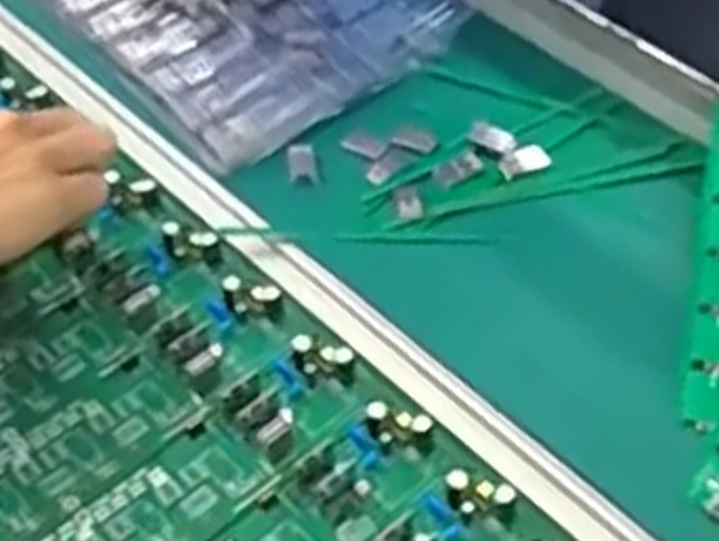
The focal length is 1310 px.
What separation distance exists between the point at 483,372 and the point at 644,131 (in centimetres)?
17.7

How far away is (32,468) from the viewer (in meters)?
0.59

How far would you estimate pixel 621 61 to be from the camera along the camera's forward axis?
685mm

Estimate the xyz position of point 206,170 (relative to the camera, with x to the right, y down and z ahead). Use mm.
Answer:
(-80, -52, 687)

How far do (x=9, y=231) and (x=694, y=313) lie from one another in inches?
12.04

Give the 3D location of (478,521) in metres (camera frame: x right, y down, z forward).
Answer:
(0.050, 0.104, 0.546)

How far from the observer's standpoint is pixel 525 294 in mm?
627

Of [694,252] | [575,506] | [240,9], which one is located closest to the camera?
[575,506]

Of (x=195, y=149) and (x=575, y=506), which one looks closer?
(x=575, y=506)

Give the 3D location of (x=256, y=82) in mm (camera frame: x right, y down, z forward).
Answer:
(-57, -104, 731)

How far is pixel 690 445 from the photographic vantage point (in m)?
0.56

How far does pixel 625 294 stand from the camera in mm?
613

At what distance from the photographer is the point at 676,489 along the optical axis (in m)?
0.55

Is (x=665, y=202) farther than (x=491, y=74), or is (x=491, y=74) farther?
(x=491, y=74)

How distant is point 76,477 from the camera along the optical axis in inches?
22.89

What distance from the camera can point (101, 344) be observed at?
0.63m

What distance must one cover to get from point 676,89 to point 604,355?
0.16m

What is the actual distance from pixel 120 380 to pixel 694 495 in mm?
266

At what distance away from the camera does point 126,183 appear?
695 millimetres

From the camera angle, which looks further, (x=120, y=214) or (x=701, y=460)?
(x=120, y=214)

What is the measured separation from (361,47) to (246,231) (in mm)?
154

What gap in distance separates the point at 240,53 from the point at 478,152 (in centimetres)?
15.6

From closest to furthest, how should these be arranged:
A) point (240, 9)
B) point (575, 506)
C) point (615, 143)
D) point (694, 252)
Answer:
point (575, 506) → point (694, 252) → point (615, 143) → point (240, 9)
